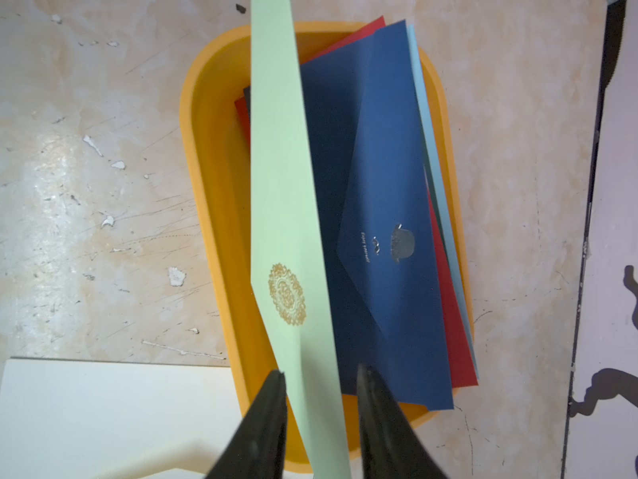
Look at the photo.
Along the gripper's axis, how far is the navy envelope at (337, 84) ahead of the jaws?
1: 112 mm
2: 204 mm
3: 62 mm
4: 371 mm
Answer:
1
How far should I advance the hand so its fingertips are level with the pale green envelope at (289, 285)? I need it in mm. A rough figure will do.
Answer:
28 mm
how far sideways is the navy envelope at (337, 84) from the tool tip
I need it in mm. A rough figure will do.
Answer:
right: 8 mm
For alignment with the pale green envelope at (289, 285), what lateral step should the arm take? I need it in mm. A rough figure will do.
Answer:
left: 14 mm
